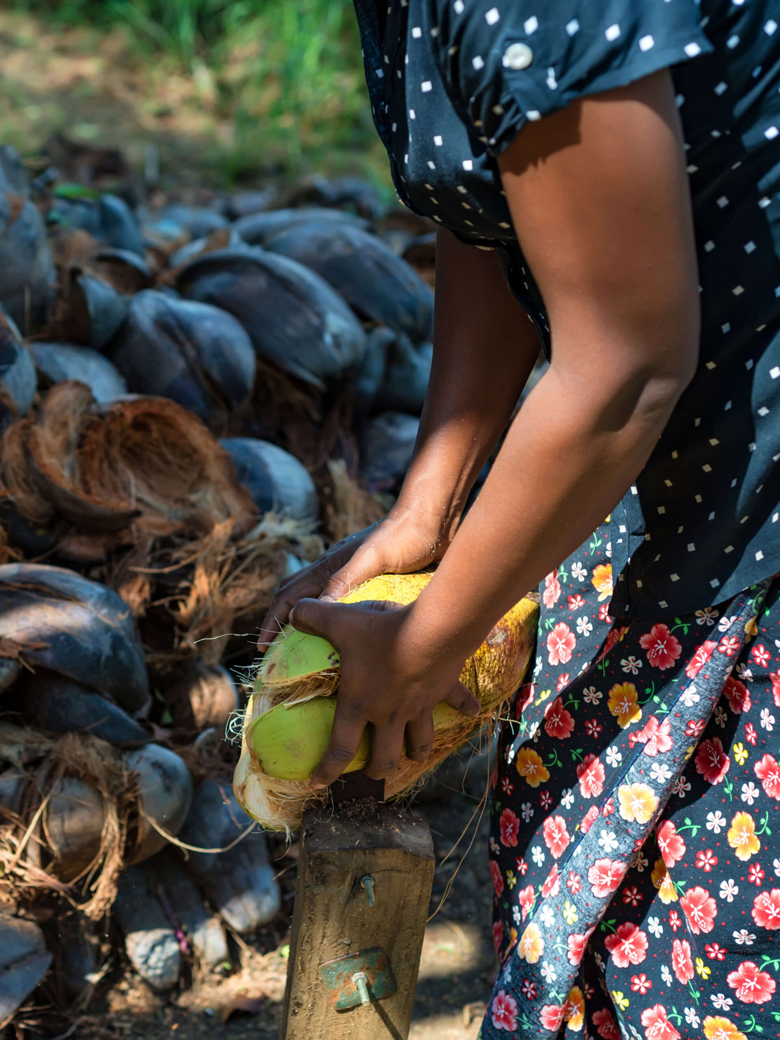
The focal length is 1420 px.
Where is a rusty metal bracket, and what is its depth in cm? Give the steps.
Pixel: (364, 976)
Edge pixels: (325, 986), (392, 970)
Apparent size = √((392 − 325)² + (986 − 970)²) = 69 px
Physical size ≈ 5.6 cm
Distance = focal length × physical size / apparent size = 1420 × 5.6 / 69 = 115.2 cm
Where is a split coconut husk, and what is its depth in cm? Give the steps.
Pixel: (312, 707)
Edge pixels: (237, 765), (535, 624)
Apparent size = √((535 − 237)² + (765 − 624)²) = 330 px
Physical size ≈ 25.8 cm
Distance = focal length × physical size / apparent size = 1420 × 25.8 / 330 = 111.0 cm
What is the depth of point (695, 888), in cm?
107.8
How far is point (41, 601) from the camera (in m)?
1.661
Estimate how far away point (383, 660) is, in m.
0.994
